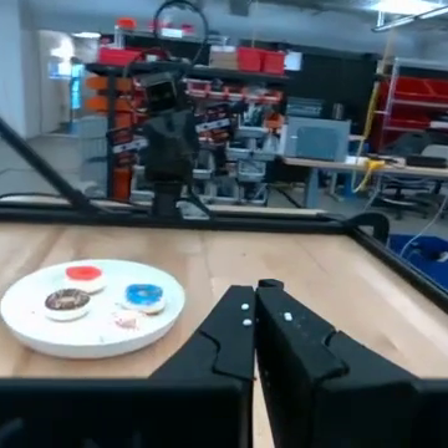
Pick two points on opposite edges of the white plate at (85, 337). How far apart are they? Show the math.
Actual size ≈ 18.5 cm
Edge pixels: (0, 309), (182, 309)
Size in the image = 182 - 0 = 182 px
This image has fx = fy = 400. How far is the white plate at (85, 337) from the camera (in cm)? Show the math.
Distance from the camera = focal length * actual size / size in the image = 400 * 18.5 / 182 = 40.7 cm
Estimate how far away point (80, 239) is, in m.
0.659
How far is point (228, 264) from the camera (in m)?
0.614
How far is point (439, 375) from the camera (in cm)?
39.7
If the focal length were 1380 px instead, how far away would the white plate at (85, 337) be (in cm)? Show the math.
Distance from the camera = focal length * actual size / size in the image = 1380 * 18.5 / 182 = 140.3 cm
